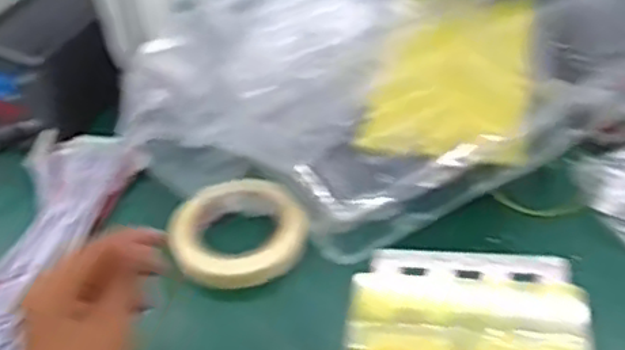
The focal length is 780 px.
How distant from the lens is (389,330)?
0.46 m

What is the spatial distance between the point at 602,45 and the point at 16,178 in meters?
0.59

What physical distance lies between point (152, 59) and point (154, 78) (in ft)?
0.06

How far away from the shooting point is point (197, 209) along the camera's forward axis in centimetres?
71.7

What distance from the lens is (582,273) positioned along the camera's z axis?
64.9 cm

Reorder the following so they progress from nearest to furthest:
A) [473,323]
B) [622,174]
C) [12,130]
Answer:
[473,323], [622,174], [12,130]

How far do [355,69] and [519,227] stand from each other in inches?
8.31

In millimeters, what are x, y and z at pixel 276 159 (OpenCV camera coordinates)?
(-30, -14, 678)

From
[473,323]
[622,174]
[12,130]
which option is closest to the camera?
[473,323]

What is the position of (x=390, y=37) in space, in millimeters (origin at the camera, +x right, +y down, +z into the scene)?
(78, -137, 770)

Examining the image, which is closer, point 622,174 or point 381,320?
point 381,320

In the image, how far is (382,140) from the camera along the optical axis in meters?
0.67

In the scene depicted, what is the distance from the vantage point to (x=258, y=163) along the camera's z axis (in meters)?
0.68

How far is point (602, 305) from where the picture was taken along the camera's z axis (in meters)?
0.63

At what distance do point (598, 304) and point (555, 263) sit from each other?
16.8 centimetres

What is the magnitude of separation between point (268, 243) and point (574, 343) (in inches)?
12.37

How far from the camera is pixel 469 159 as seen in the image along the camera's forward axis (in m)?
0.59

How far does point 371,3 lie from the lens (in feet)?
2.64

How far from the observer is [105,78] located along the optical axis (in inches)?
33.70

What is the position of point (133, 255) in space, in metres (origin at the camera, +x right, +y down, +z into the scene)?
(-0.111, 0.051, 0.496)

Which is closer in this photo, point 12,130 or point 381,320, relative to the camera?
point 381,320

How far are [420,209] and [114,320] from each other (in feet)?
0.78

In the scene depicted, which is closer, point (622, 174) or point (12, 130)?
point (622, 174)
